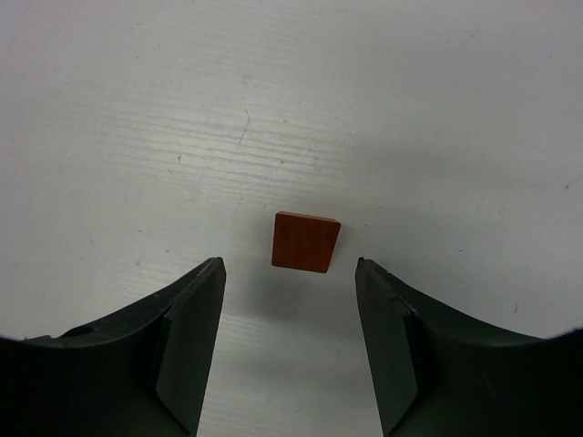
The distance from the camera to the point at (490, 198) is 0.18 meters.
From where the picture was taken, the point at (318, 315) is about 0.19 meters away.
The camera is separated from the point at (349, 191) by 0.18 meters.
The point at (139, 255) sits 0.19 meters from the camera.
